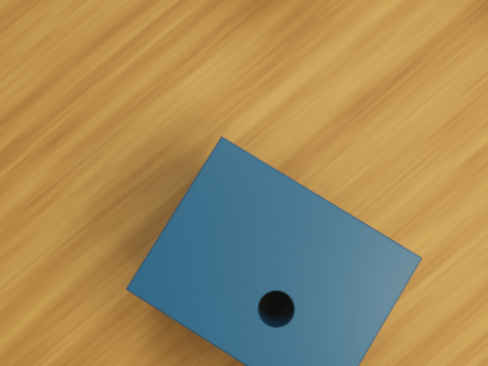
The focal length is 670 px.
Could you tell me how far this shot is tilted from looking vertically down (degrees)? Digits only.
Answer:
6
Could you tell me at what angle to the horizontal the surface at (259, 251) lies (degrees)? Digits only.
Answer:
0
